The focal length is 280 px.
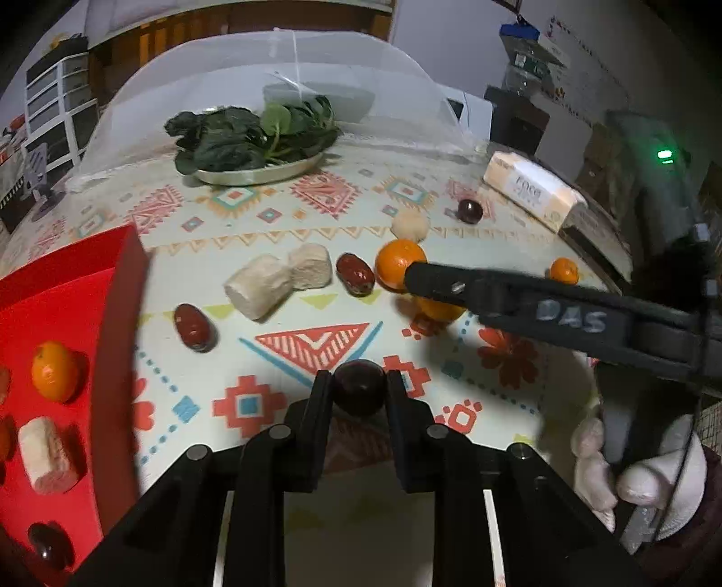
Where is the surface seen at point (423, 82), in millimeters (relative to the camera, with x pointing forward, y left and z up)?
(342, -107, 373)

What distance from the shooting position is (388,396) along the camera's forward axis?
105 mm

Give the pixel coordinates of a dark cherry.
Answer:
[47,544]

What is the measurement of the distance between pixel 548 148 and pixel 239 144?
237.9 centimetres

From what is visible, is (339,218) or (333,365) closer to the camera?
(333,365)

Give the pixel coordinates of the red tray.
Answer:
(113, 289)

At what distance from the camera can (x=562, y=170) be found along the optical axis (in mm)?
1761

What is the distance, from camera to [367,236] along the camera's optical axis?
222 mm

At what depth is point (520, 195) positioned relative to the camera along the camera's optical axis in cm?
32.3

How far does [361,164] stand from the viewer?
32.4cm

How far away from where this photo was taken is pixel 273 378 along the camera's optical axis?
13.5 cm

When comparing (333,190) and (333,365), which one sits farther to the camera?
(333,190)

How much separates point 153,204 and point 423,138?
0.39m

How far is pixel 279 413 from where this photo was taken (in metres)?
0.12

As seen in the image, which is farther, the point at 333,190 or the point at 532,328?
the point at 333,190

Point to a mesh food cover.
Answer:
(280, 72)

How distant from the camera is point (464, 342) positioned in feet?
0.55

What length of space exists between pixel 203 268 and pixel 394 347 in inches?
5.56

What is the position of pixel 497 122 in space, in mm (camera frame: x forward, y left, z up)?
(1147, -768, 1016)

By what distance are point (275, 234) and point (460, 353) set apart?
161 mm
